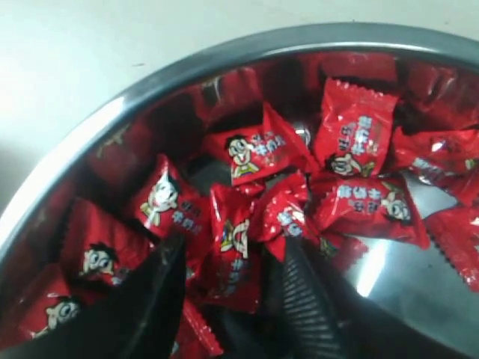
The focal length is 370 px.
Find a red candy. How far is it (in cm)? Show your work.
Position in the image: (352, 142)
Opposite edges: (345, 175), (362, 88)
Apparent size = √((362 − 345)² + (175 − 88)²) = 89 px
True size ≈ 3.0 cm
Depth = focal length × true size ÷ apparent size = 370 × 3.0 ÷ 89 = 12.5 cm
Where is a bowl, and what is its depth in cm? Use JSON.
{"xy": [190, 99], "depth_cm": 11.8}
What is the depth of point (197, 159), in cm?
13.7
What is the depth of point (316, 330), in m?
0.08
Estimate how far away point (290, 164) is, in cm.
12.6
